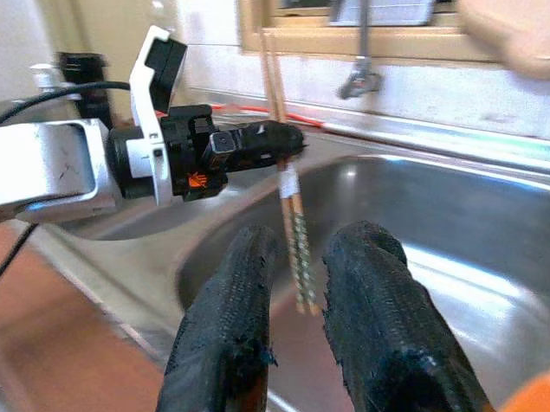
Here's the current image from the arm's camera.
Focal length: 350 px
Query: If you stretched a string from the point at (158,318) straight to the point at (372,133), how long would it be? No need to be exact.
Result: ~43 cm
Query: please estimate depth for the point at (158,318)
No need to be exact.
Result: ~24 cm
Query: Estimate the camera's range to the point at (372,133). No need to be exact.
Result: ~55 cm
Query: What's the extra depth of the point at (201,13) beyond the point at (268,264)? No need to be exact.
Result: ~67 cm
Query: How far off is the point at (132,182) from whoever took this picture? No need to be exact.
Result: ~23 cm
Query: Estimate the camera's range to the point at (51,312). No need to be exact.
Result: ~26 cm
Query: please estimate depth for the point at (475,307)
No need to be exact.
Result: ~44 cm
